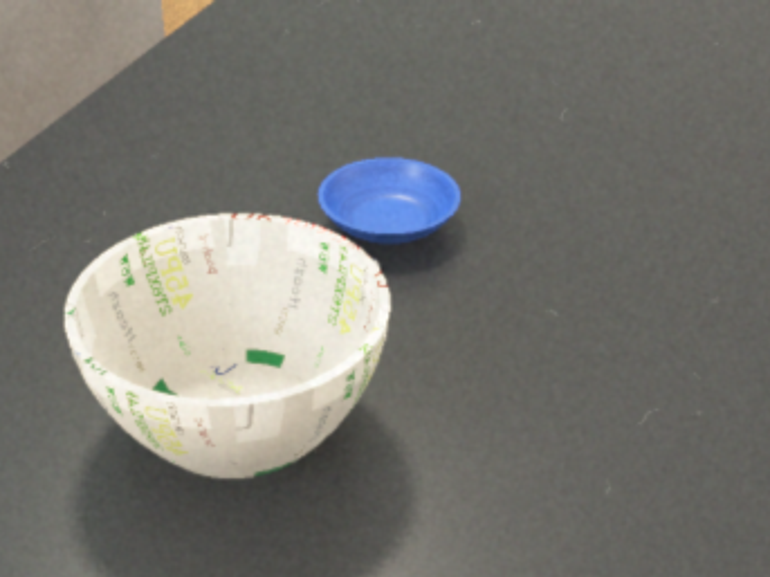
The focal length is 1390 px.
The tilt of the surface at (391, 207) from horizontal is 1 deg.
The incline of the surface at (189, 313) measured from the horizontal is 62 deg.
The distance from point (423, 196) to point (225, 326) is 183mm.
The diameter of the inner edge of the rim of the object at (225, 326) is 142mm.
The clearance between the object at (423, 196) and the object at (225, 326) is 87mm.
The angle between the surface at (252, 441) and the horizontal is 71 deg.
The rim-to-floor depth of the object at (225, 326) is 70mm.
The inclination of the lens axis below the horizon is 36 deg.
